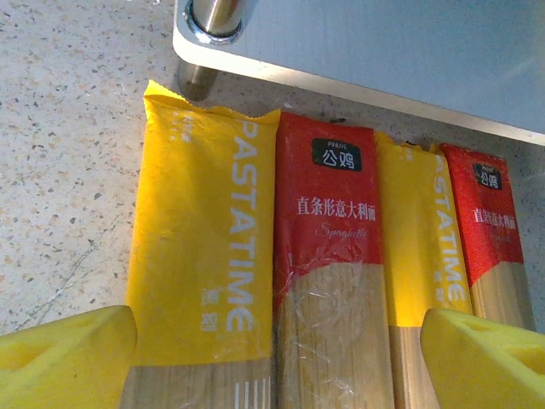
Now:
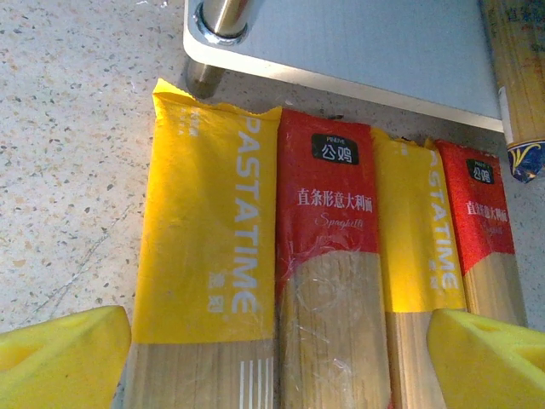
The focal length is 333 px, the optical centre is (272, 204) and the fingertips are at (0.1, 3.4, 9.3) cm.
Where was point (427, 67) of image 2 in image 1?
[432, 69]
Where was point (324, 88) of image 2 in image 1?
[324, 90]
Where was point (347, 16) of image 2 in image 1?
[348, 15]
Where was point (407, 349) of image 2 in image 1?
[412, 366]
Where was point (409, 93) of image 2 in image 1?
[413, 96]
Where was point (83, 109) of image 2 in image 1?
[69, 113]
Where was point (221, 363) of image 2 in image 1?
[214, 385]
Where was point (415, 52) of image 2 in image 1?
[421, 53]
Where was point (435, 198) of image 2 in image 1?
[441, 205]
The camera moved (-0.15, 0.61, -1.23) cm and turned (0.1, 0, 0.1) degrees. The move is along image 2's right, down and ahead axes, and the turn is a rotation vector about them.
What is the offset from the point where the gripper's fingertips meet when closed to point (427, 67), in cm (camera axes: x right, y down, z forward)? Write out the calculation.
In image 1: (432, 69)
Lens distortion: small
Without the rotation = (432, 69) rotated by (-0.1, 0, -0.1) degrees = (432, 69)
Disparity in x = 432 - 427 = 5 px, too small to triangulate
Estimated depth: about 25.3 cm
Right of the camera: about 11.9 cm
Down from the camera: about -10.5 cm
From the fingertips = (right, down, depth) - fingertips = (11.9, -10.5, 25.3) - (0.1, 3.4, 9.3) = (11.8, -13.9, 16.0) cm
Between the fingers? no
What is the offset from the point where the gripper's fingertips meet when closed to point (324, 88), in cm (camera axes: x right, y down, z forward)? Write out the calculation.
In image 1: (324, 90)
Lens distortion: small
Without the rotation = (324, 90) rotated by (-0.1, 0, -0.1) degrees = (324, 91)
Disparity in y = 91 - 88 = 3 px, too small to triangulate
Estimated depth: about 22.1 cm
Right of the camera = (x - centre x) * depth / focal length = (324 - 272) * 22.1 / 333 = 3.5 cm
Down from the camera = (y - centre y) * depth / focal length = (88 - 204) * 22.1 / 333 = -7.7 cm
From the fingertips = (right, down, depth) - fingertips = (3.5, -7.7, 22.1) - (0.1, 3.4, 9.3) = (3.4, -11.1, 12.8) cm
Between the fingers? no
